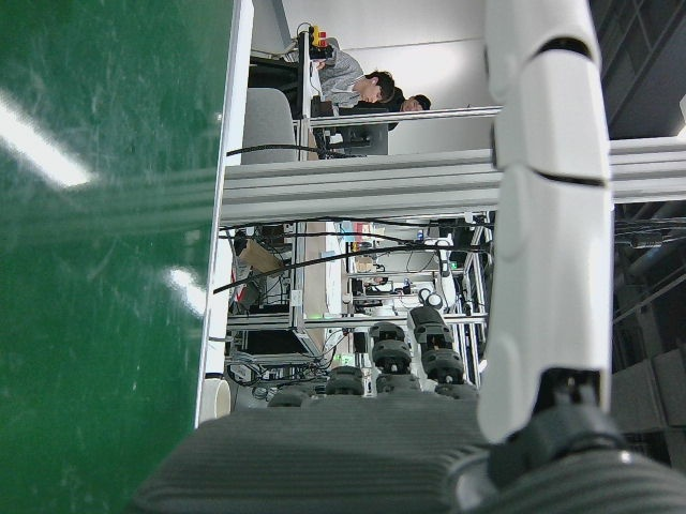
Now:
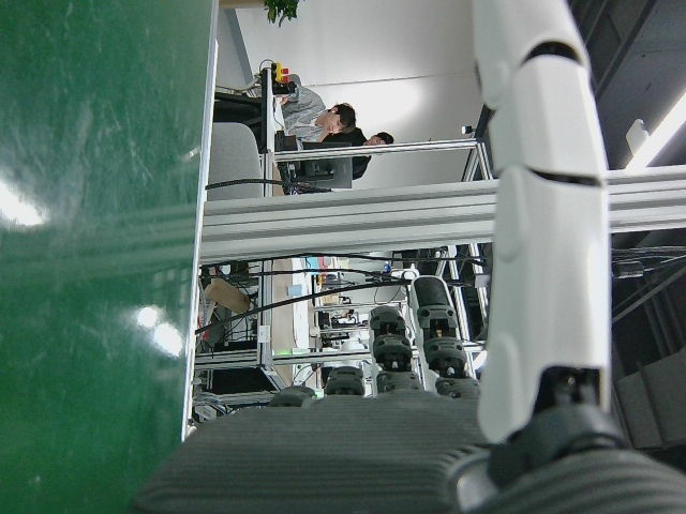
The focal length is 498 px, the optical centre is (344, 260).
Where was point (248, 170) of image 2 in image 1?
[281, 136]
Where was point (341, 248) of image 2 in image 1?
[359, 213]
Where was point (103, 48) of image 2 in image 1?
[122, 21]
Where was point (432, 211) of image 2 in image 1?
[450, 178]
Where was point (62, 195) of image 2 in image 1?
[84, 156]
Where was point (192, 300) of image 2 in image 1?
[211, 257]
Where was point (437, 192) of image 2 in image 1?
[456, 158]
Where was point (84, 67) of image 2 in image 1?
[104, 39]
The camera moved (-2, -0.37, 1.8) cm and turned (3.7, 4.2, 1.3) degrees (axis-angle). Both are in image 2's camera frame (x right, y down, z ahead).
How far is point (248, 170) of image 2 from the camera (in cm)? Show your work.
In image 1: (281, 136)
Lens distortion: small
With the camera's turn undone = (281, 136) rotated by (-3.7, -4.2, -1.3) degrees = (242, 170)
Parallax in x = 242 - 248 = -6 px, too small to triangulate
Depth by eye ~ 153.8 cm
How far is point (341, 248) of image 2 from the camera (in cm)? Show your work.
In image 1: (359, 213)
Lens distortion: small
With the camera's turn undone = (359, 213) rotated by (-3.7, -4.2, -1.3) degrees = (322, 245)
Parallax in x = 322 - 341 = -19 px
Pixels from centre = 322 - 344 = -22 px
Depth = (focal length * move right - pixels from centre * move ahead) / parallax = (498 * (-2) - (-22) * 1.8) / (-19) = (-996 - (-39.6)) / (-19) = -956.4 / (-19) = 50.3 cm
